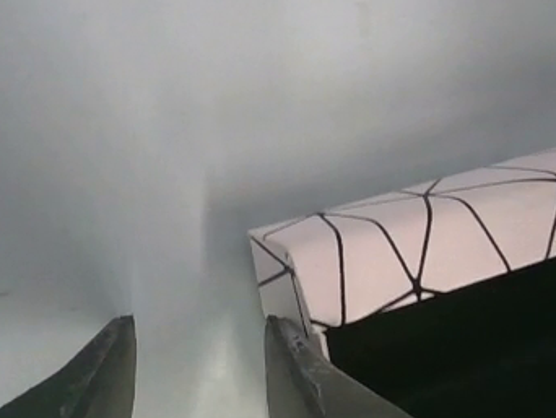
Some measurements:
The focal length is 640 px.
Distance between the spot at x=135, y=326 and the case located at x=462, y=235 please 8.1 cm
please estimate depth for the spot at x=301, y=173 16.7 cm
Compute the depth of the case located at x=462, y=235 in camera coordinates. 15.5 cm
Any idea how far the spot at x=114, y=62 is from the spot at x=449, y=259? 9.2 cm
